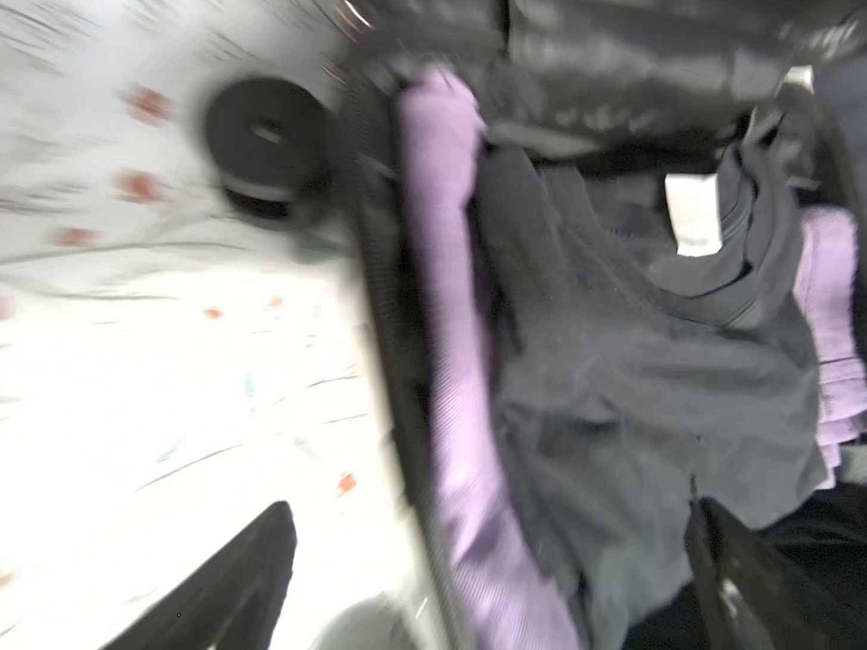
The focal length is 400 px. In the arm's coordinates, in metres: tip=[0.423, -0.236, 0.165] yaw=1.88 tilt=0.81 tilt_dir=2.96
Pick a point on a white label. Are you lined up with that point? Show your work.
White label: pixel (690, 191)
Where the gripper would land, going straight down: (369, 452)
Error right in the image ≈ 0.167 m
Error up in the image ≈ 0.142 m
Image right, in the arm's axes = (cos(yaw), sin(yaw)) = (cos(1.88), sin(1.88)) = (-0.304, 0.953)
Image up, in the arm's axes = (-sin(yaw), cos(yaw)) = (-0.953, -0.304)
Move = error right * image right + error up * image up = 0.167 * (-0.304, 0.953) + 0.142 * (-0.953, -0.304) = (-0.186, 0.116) m
Goal = tip + move = (0.423, -0.236) + (-0.186, 0.116) = (0.237, -0.120) m
Distance to move = sqrt((-0.186)^2 + 0.116^2) = 0.219 m
Lined up (within 0.02 m)? 0.219 >= 0.02, so no
